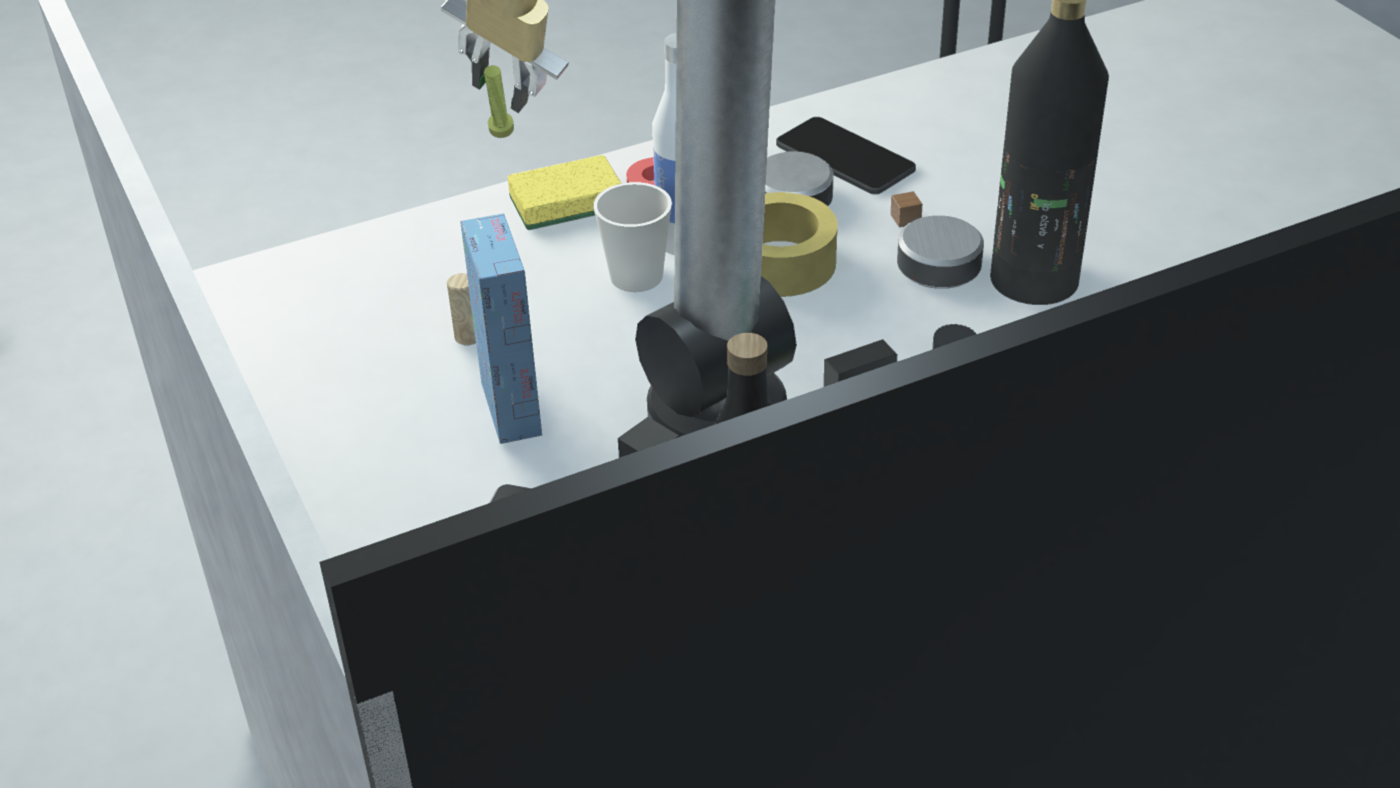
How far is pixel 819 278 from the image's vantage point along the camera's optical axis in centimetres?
176.0

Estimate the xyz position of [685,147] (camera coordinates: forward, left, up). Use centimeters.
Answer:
(138.5, 1.1, 19.2)

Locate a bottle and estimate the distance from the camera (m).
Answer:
[1049,160], 1.632 m

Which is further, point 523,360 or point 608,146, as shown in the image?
point 608,146

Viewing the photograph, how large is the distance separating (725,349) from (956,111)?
644 millimetres

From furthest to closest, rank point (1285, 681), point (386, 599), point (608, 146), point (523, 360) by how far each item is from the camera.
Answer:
point (608, 146)
point (523, 360)
point (1285, 681)
point (386, 599)

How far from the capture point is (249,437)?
1126 mm

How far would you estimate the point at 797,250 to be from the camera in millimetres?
1735

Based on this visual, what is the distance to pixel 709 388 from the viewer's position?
1502mm

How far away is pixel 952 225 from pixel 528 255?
43.2 centimetres

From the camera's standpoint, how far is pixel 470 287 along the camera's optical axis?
1574 millimetres

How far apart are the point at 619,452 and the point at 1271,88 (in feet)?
3.15

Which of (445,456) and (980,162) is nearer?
(445,456)

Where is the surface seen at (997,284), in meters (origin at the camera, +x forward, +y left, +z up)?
(1.754, -0.294, 0.108)

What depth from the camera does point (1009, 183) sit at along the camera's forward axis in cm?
167.5

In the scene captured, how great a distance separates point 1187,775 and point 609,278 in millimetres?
730

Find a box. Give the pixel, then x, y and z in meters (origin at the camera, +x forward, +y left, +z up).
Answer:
(502,327), at (1.518, 0.169, 0.057)

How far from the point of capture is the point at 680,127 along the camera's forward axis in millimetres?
1381

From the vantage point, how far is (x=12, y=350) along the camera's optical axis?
2.85 meters
